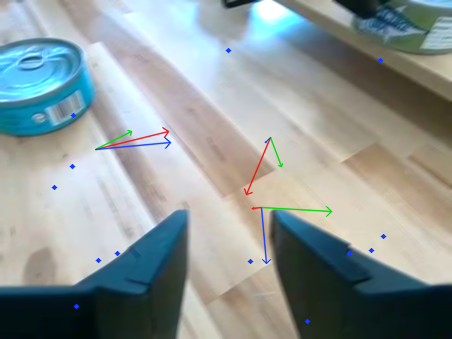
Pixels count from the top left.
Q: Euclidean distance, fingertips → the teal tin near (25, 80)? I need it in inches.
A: 7.5 inches in a straight line.
